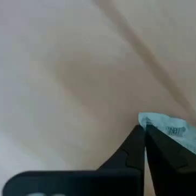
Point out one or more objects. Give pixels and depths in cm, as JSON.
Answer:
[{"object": "green-and-white packet", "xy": [177, 132], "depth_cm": 11.2}]

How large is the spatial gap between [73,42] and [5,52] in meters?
0.04

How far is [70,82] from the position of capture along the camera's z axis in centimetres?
11.7

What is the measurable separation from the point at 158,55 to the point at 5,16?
0.09 m

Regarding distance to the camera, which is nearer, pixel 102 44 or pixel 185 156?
pixel 185 156

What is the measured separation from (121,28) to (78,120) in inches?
2.64

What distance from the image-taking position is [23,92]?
12.7cm

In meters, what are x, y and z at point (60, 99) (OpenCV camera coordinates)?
(-0.024, 0.001, 0.123)

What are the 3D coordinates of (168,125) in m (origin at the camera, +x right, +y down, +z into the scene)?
(0.047, 0.018, 0.111)

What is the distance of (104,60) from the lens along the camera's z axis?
0.11m

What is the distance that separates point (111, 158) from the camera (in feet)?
0.21

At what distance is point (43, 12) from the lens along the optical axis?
10.4cm

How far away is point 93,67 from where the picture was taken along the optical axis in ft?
0.36

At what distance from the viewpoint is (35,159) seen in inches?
5.86

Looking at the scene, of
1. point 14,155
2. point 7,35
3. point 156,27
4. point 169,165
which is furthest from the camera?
point 14,155

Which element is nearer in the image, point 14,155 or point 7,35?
point 7,35

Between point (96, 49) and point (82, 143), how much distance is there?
0.07m

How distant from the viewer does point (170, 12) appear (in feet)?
0.29
